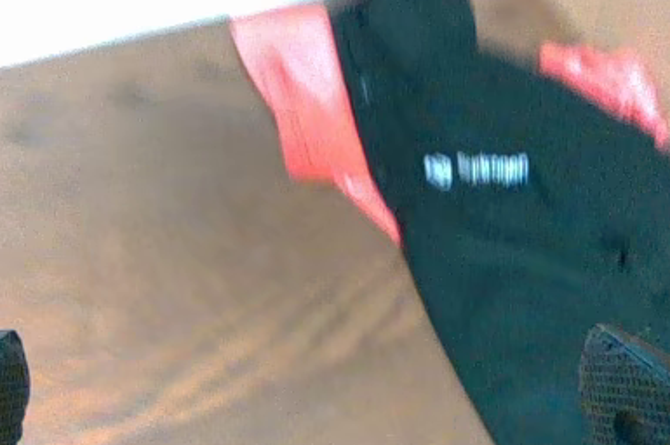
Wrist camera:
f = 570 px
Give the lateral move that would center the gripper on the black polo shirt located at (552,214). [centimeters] 20.0 centimeters to the right.
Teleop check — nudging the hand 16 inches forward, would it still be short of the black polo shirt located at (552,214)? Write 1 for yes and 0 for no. 0
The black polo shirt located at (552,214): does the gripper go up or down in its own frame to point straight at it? Down.
